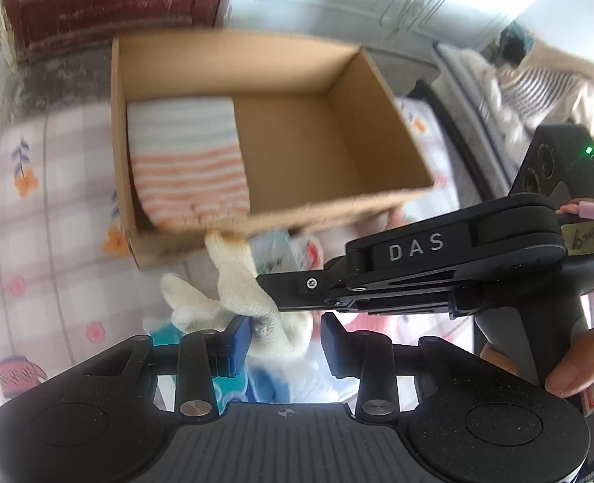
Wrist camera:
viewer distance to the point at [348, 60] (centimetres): 37.3
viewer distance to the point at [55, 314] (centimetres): 22.7
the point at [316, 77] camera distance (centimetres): 40.4
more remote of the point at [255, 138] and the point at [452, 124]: point at [452, 124]
